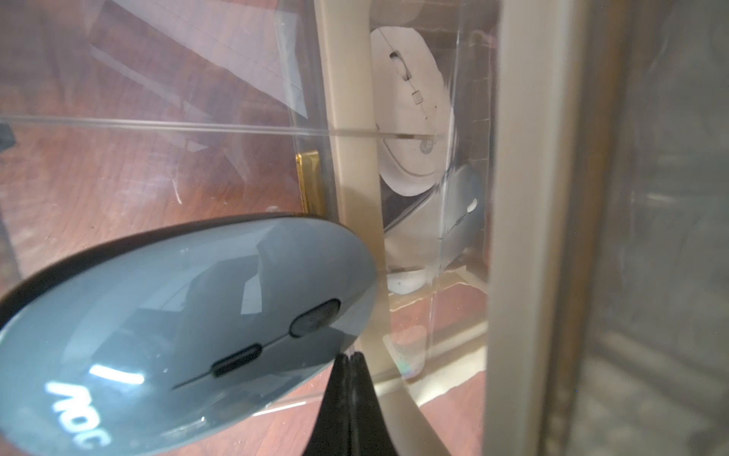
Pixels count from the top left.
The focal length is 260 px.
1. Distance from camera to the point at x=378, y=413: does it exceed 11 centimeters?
no
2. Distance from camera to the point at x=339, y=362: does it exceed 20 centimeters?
no
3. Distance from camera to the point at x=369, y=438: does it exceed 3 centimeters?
yes
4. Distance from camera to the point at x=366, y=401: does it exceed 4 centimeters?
yes
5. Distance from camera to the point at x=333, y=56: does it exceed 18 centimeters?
no
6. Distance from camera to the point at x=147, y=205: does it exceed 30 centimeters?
no
